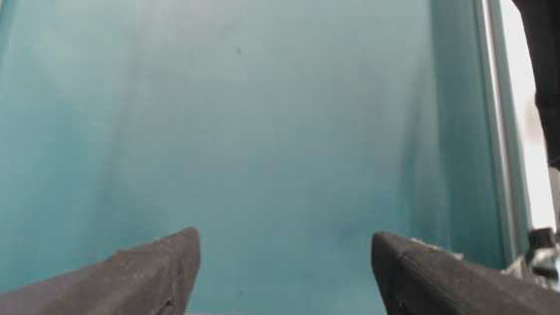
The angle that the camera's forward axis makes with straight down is 26 deg.
